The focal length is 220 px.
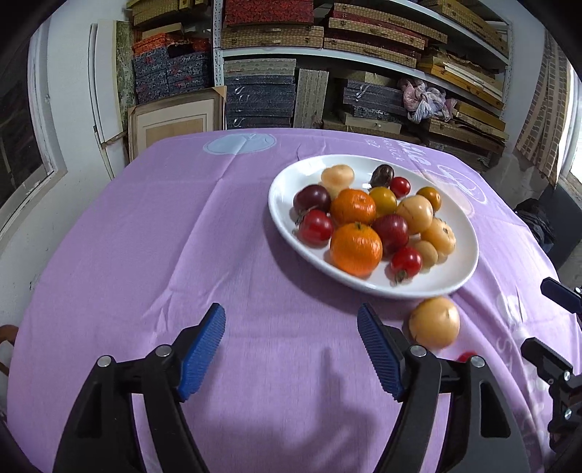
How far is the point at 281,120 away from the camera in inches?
45.23

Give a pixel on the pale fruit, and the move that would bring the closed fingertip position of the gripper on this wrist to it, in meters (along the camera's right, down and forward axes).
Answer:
(435, 321), offset (0.109, 0.021, 0.009)

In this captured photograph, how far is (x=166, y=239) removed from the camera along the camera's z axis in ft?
0.767

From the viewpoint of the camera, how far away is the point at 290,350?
0.157 metres

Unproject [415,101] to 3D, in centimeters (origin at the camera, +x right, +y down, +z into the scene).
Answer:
(69.8, -83.0, 92.3)

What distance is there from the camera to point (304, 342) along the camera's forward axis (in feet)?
0.531

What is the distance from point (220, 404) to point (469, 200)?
0.515 meters

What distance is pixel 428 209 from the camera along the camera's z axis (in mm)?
200

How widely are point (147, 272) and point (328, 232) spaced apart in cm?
19.0

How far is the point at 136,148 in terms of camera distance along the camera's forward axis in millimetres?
1034

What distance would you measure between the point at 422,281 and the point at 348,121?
3.910 feet

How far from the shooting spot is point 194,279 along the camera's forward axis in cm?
19.7

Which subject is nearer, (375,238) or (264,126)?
(375,238)

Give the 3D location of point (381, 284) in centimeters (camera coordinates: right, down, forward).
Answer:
(8.0, 3.2, 18.8)

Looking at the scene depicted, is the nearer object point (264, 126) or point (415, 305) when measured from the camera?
point (415, 305)

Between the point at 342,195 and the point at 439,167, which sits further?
the point at 439,167

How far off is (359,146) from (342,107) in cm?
88.0

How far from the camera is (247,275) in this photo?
20.4cm
